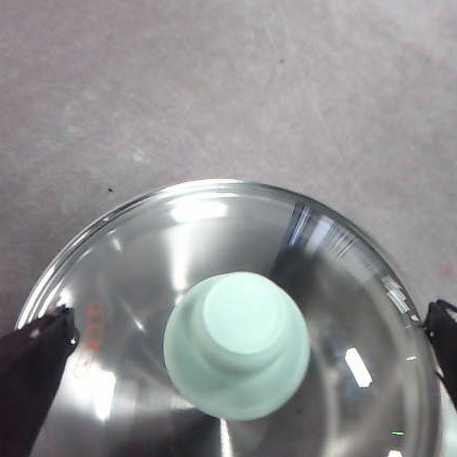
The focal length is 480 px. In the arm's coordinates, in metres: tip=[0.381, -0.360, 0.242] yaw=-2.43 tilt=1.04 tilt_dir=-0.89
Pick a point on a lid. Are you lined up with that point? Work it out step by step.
Lid: pixel (365, 398)
Going straight down, the gripper lands at: (250, 360)
Error right in the picture ~ 0.048 m
Error up in the picture ~ 0.005 m, ignoring height (the point only appears below the landing spot because of the viewpoint)
Picture right, in the arm's axes = (cos(yaw), sin(yaw)) = (cos(-2.43), sin(-2.43)) = (-0.757, -0.653)
Picture up, in the arm's axes = (-sin(yaw), cos(yaw)) = (0.653, -0.757)
Move = error right * picture right + error up * picture up = 0.048 * (-0.757, -0.653) + 0.005 * (0.653, -0.757) = (-0.033, -0.035) m
Target = tip + move = (0.381, -0.360) + (-0.033, -0.035) = (0.348, -0.395) m
Length of the move = sqrt((-0.033)**2 + (-0.035)**2) = 0.048 m
Lined up (within 0.02 m)? 0.048 >= 0.02, so no
